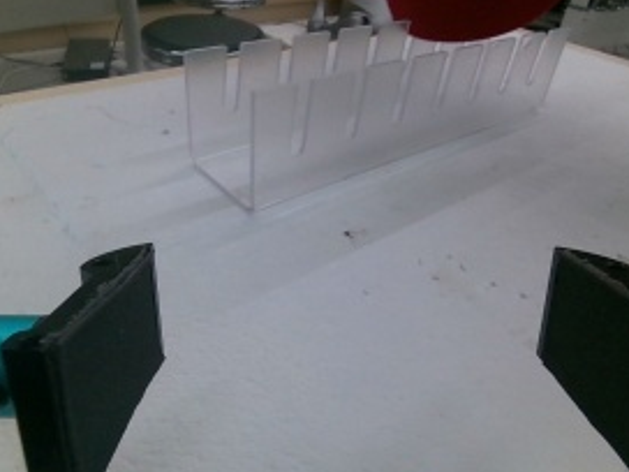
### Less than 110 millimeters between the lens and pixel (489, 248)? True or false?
False

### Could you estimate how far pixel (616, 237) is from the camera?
286 millimeters

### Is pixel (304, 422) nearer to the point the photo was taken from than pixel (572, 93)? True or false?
True

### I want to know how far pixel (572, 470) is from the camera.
168 millimeters

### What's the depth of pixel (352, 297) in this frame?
227 millimeters

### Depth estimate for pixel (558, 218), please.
295 millimeters

